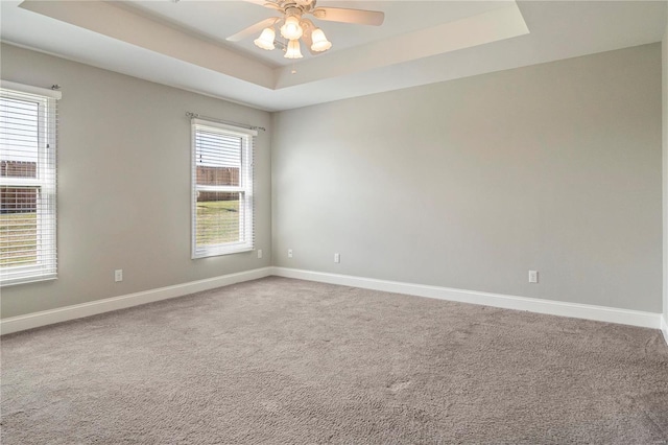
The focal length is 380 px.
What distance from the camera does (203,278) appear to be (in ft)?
16.1

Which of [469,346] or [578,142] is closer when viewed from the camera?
[469,346]

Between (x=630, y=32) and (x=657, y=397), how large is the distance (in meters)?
2.74

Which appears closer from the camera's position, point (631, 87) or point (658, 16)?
point (658, 16)

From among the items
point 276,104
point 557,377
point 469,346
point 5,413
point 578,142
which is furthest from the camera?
point 276,104

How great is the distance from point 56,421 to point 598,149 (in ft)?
14.7

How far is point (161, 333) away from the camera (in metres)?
3.25

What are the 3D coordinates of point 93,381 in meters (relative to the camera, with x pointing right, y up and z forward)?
(-1.49, -0.99, 2.37)

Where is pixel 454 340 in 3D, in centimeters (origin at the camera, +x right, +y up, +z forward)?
(98, -95, 310)

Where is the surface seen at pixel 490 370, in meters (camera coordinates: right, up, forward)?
(1.03, -0.98, 2.53)

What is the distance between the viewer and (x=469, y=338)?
10.2 ft

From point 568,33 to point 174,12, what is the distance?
10.8 feet

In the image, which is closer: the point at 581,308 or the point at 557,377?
the point at 557,377

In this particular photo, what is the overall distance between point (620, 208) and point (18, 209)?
5.35 metres

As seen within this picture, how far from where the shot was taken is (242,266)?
5.43 meters

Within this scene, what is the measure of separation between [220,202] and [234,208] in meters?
0.25

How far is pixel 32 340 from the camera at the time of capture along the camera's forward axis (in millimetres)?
3094

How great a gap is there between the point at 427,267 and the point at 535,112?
2.01m

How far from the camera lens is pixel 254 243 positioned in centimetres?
561

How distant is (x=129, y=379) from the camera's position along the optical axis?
2.40m

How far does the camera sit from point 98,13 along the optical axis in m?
3.06

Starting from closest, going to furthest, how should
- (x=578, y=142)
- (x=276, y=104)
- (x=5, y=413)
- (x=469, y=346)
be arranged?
(x=5, y=413)
(x=469, y=346)
(x=578, y=142)
(x=276, y=104)

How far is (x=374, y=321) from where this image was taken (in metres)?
3.60
